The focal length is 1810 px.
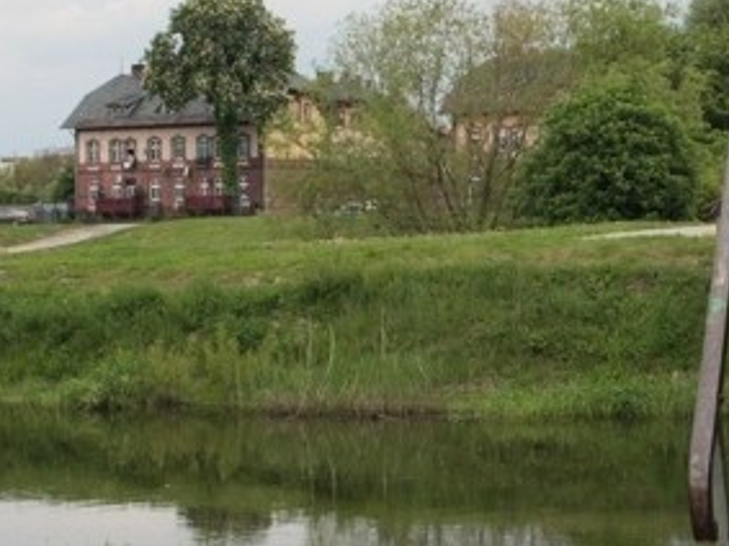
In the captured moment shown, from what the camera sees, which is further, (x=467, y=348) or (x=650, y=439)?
(x=467, y=348)

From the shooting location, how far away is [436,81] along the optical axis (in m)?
53.0

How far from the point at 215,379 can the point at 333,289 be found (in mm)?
3370

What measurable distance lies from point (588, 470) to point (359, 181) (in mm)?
30344

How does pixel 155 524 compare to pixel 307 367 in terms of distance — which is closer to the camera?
pixel 155 524

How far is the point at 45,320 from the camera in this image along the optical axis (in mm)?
34407

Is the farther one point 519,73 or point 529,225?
point 519,73

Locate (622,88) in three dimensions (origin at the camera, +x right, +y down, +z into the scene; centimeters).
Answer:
(628, -450, 4377)

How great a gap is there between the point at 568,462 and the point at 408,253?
42.7ft

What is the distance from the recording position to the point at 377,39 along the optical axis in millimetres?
53343

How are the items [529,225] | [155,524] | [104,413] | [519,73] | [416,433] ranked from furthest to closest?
1. [519,73]
2. [529,225]
3. [104,413]
4. [416,433]
5. [155,524]

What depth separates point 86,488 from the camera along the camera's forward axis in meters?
20.2

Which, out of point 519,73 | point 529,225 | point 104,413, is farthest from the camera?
point 519,73

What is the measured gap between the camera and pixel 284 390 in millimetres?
28674

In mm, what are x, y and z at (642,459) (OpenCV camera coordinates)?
(3280, 2205, 21180)

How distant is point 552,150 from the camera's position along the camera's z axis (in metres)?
44.0

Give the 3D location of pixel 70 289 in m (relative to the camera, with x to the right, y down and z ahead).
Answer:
(-5.69, 0.32, 35.54)

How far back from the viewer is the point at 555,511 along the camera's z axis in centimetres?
1747

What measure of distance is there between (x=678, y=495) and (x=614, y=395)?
336 inches

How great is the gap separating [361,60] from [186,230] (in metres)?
24.7

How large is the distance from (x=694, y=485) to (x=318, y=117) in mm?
47876

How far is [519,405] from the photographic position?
26707 mm

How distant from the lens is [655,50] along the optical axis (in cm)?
6445
